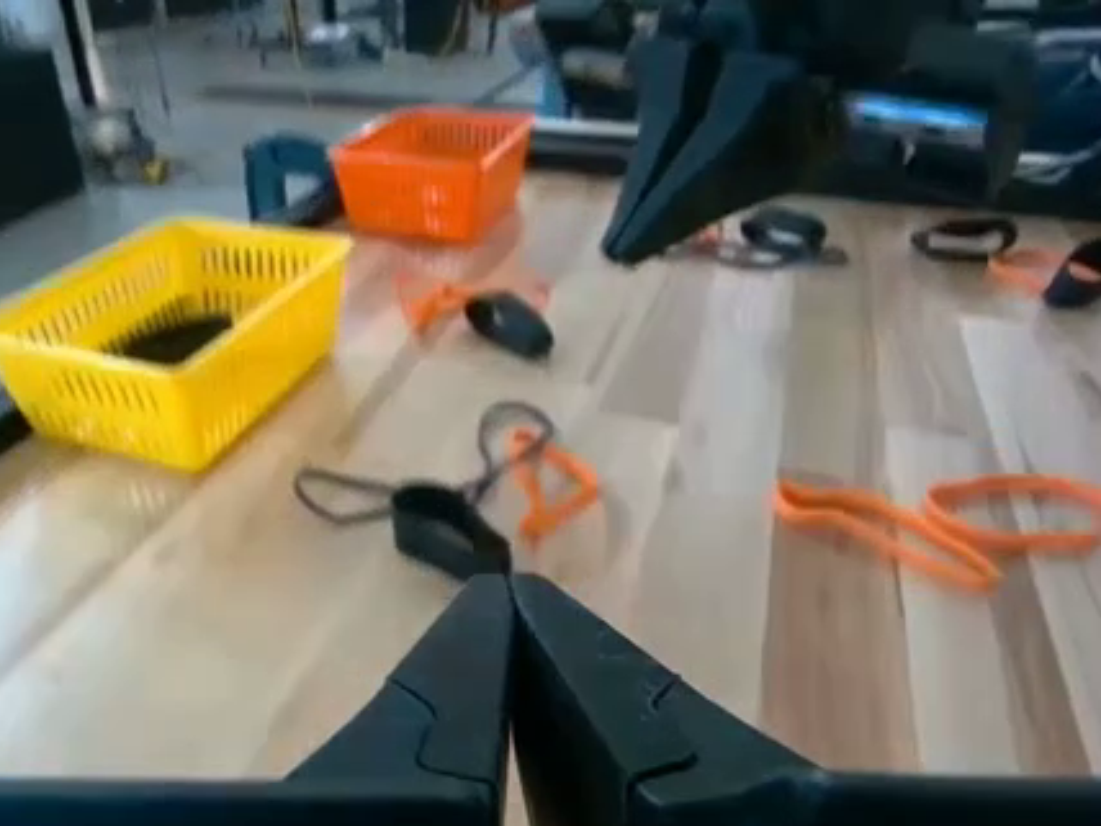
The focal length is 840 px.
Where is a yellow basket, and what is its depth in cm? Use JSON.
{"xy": [194, 268], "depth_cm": 45.1}
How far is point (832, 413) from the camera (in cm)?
38.6
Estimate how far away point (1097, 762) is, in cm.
23.0
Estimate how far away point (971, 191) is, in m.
0.270
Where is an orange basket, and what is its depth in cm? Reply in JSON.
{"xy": [428, 168], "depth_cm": 54.9}
